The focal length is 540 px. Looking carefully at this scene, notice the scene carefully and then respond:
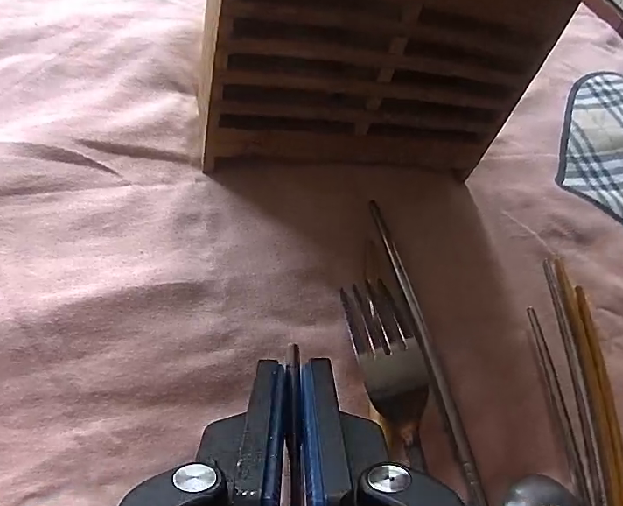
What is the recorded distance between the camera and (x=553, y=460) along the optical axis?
19.4 centimetres

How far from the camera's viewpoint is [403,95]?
0.729ft

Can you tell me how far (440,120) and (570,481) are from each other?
168 millimetres

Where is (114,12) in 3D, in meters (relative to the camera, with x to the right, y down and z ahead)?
(-0.117, -0.143, 0.285)

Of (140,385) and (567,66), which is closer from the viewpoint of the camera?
(140,385)

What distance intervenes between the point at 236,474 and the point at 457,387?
0.144 meters

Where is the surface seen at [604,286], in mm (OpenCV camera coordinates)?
(157, 19, 259)

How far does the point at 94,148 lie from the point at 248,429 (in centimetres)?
17.7

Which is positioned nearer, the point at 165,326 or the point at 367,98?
the point at 165,326

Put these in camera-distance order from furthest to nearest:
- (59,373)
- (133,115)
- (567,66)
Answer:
1. (567,66)
2. (133,115)
3. (59,373)

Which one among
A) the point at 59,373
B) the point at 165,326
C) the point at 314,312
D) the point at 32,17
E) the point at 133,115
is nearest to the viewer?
the point at 59,373

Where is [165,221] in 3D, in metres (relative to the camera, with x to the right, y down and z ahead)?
(-0.059, -0.013, 0.214)

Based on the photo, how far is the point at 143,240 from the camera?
0.206 m

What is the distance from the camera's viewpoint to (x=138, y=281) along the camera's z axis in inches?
7.66

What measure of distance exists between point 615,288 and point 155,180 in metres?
0.241

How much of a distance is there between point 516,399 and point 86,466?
6.51 inches

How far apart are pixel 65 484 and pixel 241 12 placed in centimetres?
16.8

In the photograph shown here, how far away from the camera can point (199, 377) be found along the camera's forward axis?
0.592ft

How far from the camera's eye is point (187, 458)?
0.163 m

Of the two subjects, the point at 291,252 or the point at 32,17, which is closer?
the point at 291,252

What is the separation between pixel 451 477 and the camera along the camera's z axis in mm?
181

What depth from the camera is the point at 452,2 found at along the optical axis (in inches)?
7.22

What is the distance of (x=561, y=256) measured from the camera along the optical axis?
26.3 centimetres
